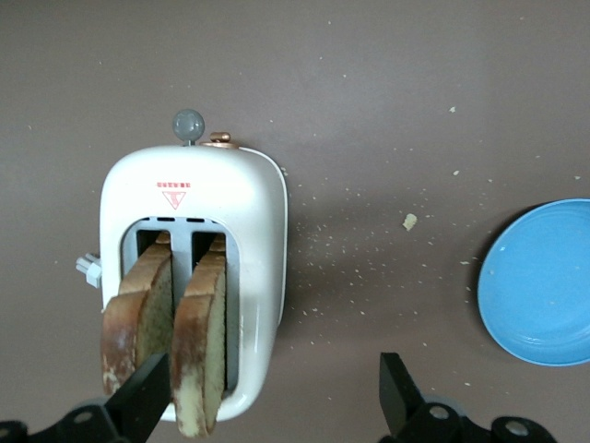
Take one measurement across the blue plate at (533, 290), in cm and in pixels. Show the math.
True span ≈ 18.1 cm
Edge pixels: (533, 209), (533, 362)
Span in the image = 362 - 209 = 153 px
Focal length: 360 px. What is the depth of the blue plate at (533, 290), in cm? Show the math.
Distance from the camera = focal length · true span / span in the image = 360 · 18.1 / 153 = 42.6 cm
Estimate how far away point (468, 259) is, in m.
0.419
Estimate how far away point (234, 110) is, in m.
0.396
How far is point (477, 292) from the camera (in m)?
0.404
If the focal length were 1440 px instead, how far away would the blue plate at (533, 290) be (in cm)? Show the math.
Distance from the camera = focal length · true span / span in the image = 1440 · 18.1 / 153 = 170.4 cm
